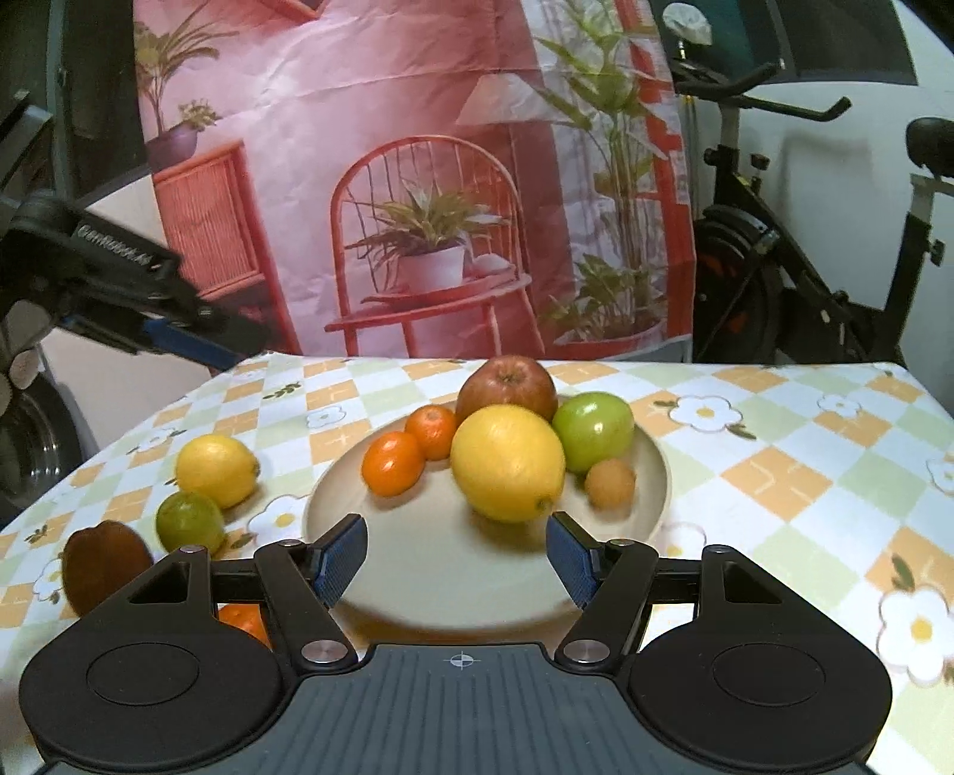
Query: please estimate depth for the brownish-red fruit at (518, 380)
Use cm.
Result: 25.7 cm from the camera.
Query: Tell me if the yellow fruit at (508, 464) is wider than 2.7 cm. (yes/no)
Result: Yes
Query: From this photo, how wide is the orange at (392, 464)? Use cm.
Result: The orange at (392, 464): about 3.9 cm.
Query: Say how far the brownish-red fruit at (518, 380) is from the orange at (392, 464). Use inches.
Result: Looks like 3.4 in.
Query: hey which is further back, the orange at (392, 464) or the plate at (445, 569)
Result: The orange, I'd say.
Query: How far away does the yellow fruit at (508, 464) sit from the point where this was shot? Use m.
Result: I'd estimate 0.198 m.
